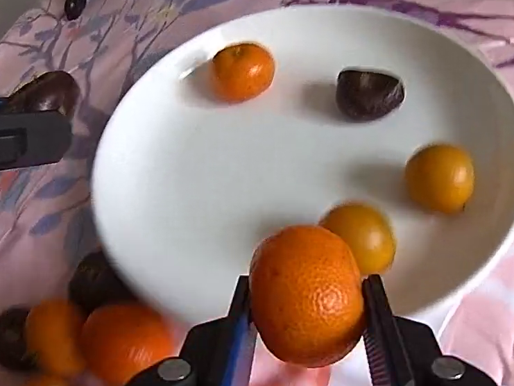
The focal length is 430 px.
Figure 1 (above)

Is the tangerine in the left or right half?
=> left
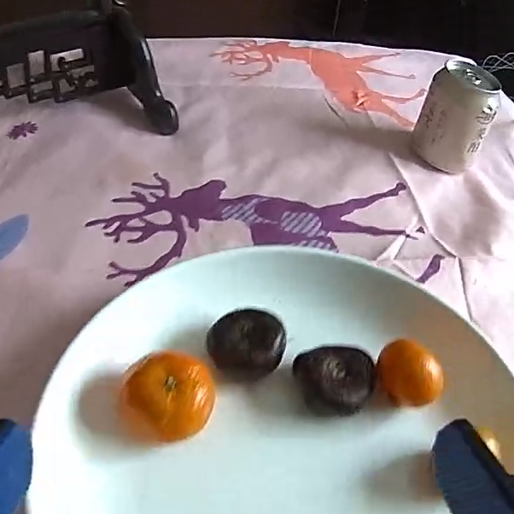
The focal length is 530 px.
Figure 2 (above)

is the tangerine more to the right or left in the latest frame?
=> left
